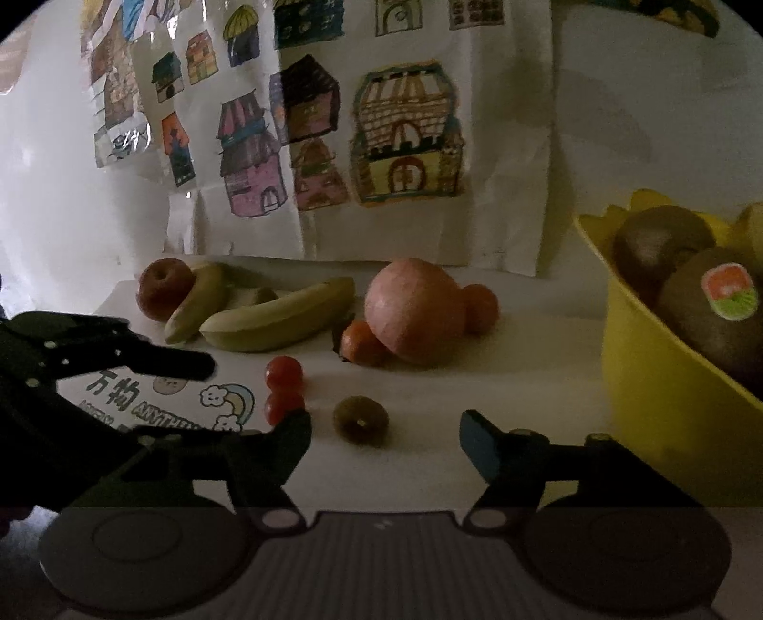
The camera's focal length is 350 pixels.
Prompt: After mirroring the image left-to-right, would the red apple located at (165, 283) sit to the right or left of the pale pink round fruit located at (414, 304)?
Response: Right

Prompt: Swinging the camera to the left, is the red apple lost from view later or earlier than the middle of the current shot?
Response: Later

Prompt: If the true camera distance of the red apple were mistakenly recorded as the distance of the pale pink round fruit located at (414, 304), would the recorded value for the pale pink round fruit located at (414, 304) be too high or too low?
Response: Too high

